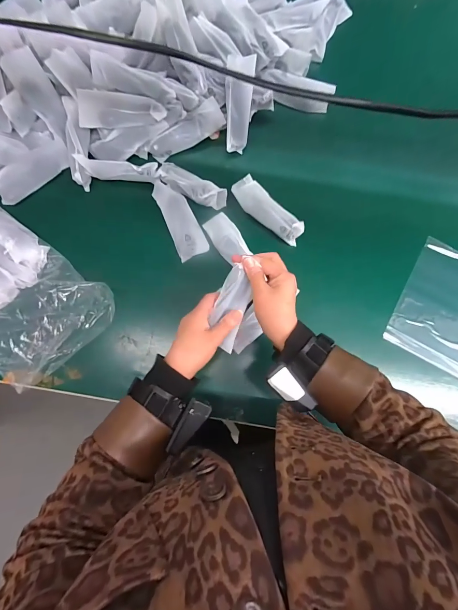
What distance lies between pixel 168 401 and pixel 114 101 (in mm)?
499

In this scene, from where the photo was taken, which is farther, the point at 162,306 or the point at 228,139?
the point at 162,306

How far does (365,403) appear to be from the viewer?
33.7 centimetres

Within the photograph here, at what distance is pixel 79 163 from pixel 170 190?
0.546 ft

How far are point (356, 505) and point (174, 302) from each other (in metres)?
0.548

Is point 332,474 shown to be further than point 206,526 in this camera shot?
Yes

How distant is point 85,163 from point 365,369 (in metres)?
0.563

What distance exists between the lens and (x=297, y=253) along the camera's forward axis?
2.219ft

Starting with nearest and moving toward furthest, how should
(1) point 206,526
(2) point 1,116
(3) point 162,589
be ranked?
(3) point 162,589 < (1) point 206,526 < (2) point 1,116

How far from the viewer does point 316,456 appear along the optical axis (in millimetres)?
252

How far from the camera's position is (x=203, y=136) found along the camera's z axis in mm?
573

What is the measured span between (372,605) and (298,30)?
0.792 metres

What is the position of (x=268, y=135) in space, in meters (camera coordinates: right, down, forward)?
(0.084, -0.361, 0.633)

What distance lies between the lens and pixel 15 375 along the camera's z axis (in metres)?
0.482

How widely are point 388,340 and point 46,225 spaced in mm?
654

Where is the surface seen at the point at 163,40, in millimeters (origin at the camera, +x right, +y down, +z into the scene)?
(-111, -446, 501)

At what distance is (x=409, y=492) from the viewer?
22.6 centimetres

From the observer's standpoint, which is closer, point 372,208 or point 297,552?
point 297,552

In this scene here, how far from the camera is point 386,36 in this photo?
70.4 cm

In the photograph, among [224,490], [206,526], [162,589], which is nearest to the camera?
[162,589]

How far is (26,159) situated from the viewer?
1.769 ft

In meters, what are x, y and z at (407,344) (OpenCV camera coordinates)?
(0.321, 0.071, 0.534)

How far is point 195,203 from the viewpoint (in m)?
0.566
